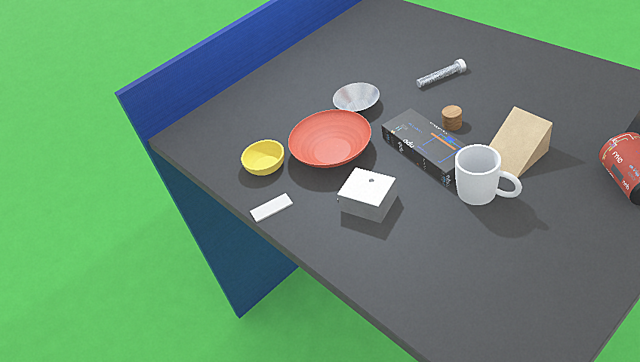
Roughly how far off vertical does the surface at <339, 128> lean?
about 57 degrees
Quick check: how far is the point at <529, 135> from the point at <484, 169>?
about 4 inches
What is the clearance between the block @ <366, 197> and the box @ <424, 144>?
about 3 inches
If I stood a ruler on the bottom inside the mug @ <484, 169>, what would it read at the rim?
about 3 inches
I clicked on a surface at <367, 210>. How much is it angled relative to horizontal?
about 90 degrees
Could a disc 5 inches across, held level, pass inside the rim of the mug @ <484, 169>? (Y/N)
N
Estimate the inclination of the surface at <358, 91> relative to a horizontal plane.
about 47 degrees
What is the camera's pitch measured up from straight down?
about 46 degrees
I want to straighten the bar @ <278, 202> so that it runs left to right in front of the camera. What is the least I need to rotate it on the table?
about 28 degrees
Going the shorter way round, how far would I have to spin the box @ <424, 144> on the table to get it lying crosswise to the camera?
about 57 degrees
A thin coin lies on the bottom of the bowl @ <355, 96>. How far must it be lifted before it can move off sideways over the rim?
about 1 inch
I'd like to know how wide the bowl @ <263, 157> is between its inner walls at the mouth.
about 3 inches
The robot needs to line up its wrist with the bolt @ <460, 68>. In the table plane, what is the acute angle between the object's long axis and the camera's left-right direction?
about 24 degrees
